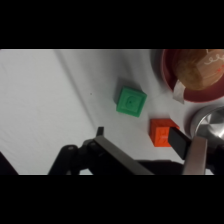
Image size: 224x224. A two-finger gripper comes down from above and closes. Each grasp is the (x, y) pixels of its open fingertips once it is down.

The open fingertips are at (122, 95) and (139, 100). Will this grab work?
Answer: No

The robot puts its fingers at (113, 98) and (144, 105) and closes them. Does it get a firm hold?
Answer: Yes

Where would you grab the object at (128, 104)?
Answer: [[114, 95], [144, 104]]

